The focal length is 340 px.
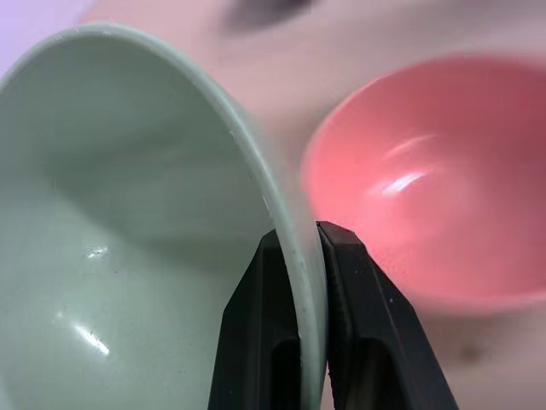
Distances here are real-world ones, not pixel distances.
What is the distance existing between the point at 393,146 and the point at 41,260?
0.201 m

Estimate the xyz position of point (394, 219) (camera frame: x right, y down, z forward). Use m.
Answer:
(0.074, 0.009, 0.203)

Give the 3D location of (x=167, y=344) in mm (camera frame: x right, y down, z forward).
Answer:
(-42, 55, 133)

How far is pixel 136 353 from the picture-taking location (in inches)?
5.34

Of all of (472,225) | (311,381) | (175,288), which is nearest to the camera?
(311,381)

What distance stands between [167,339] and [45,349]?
0.053 metres

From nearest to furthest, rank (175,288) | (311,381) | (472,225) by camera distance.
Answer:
1. (311,381)
2. (175,288)
3. (472,225)

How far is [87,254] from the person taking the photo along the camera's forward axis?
0.145 metres

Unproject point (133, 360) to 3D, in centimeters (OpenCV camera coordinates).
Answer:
(-5.6, 6.3, 13.5)

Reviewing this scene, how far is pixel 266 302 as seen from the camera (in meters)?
0.062

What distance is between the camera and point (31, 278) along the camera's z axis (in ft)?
0.461

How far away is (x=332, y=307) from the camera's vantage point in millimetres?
67

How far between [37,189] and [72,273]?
38mm

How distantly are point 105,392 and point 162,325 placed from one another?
1.36 inches

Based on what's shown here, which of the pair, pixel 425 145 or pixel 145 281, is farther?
pixel 425 145

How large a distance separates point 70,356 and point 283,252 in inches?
4.99

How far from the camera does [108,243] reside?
145mm

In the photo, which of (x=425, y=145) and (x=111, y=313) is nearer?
(x=111, y=313)

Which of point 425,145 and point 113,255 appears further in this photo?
point 425,145

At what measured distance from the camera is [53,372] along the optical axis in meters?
0.136

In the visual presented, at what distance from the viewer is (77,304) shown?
0.143 meters

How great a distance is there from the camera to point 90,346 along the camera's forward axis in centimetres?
13.9

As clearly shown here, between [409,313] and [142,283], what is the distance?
11.4cm
